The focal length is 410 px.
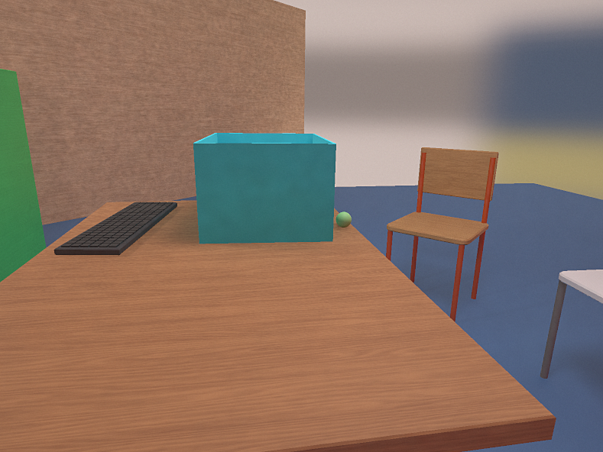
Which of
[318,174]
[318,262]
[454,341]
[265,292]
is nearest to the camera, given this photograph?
[454,341]

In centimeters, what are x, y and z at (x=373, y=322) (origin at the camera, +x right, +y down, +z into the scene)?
(10.2, 13.7, 57.3)

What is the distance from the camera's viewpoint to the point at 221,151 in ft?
2.791

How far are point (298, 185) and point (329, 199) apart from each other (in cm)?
7.6

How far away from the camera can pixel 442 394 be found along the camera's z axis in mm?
429

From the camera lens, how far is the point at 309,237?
3.017 feet

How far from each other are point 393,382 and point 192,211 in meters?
0.883

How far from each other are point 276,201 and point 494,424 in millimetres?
607

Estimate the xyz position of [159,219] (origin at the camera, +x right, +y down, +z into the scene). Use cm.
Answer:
(-37.5, -1.7, 107.0)

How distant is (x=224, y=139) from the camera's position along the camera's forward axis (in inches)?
48.29

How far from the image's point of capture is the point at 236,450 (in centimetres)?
35.5

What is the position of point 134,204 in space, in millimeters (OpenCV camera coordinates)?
(-492, -64, 1193)

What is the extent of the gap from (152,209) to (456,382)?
0.928 meters

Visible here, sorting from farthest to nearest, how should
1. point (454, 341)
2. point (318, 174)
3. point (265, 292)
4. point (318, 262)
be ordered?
point (318, 174)
point (318, 262)
point (265, 292)
point (454, 341)

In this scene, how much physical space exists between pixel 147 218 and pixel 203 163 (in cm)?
28.6

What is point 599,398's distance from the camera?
5.102 ft

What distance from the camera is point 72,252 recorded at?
819 millimetres

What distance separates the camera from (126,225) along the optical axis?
0.974m

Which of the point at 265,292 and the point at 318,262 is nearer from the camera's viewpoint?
the point at 265,292

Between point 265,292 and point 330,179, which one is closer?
point 265,292

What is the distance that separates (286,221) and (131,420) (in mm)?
568

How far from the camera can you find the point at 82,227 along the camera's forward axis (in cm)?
101.8

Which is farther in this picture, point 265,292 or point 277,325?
point 265,292
